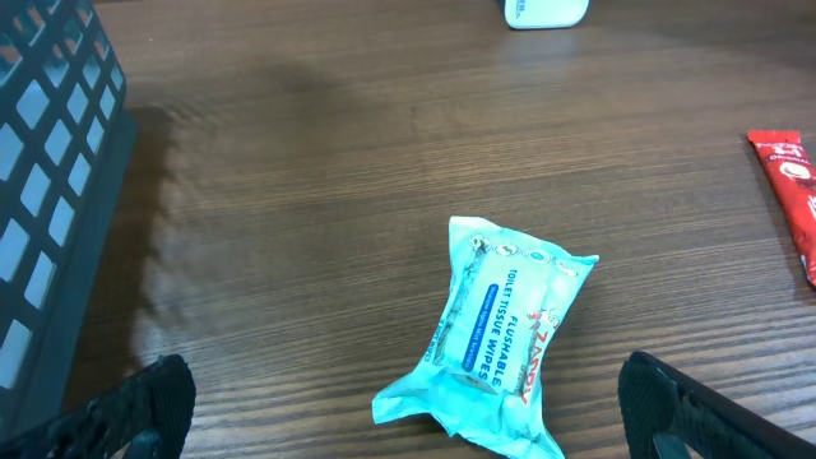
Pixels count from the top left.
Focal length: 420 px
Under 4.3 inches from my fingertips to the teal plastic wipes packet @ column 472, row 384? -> Yes.
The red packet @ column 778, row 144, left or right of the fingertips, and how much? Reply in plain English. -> Roughly 11.0 inches to the right.
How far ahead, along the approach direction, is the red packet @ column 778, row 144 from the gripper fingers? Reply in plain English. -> Around 9.3 inches to go.
